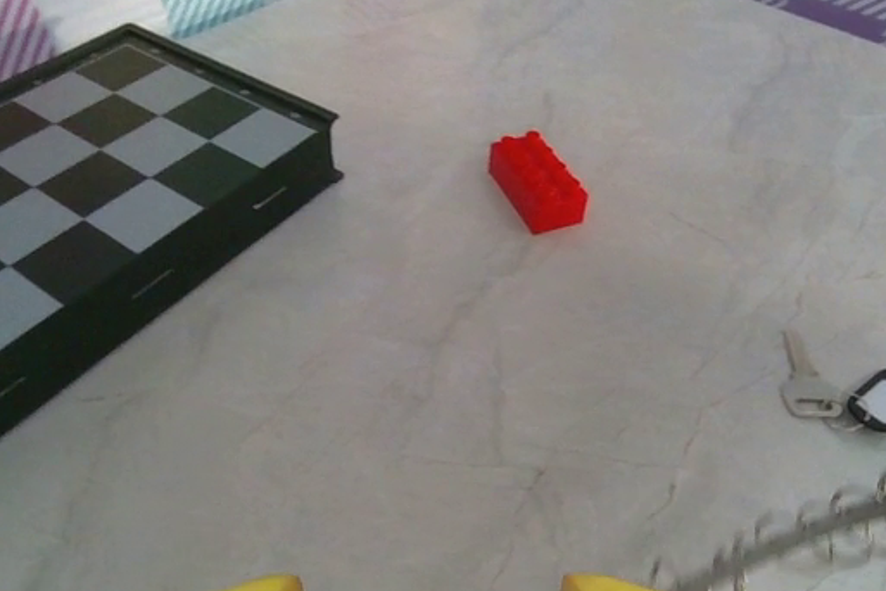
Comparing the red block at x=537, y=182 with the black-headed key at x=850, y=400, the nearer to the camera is the black-headed key.
